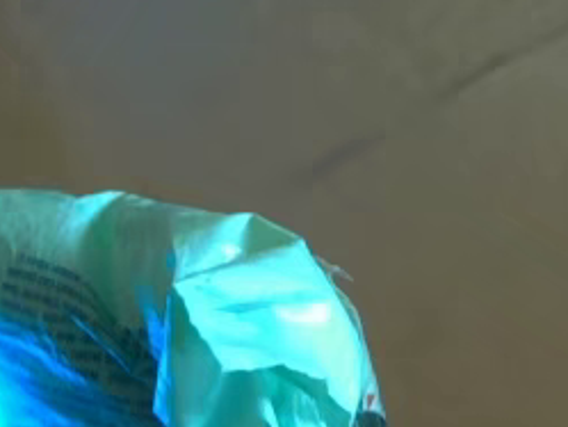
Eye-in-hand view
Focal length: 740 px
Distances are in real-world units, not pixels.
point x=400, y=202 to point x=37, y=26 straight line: 13.6 cm
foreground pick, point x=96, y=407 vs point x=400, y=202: point x=96, y=407
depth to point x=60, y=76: 23.6 cm
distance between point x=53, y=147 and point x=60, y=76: 2.6 cm
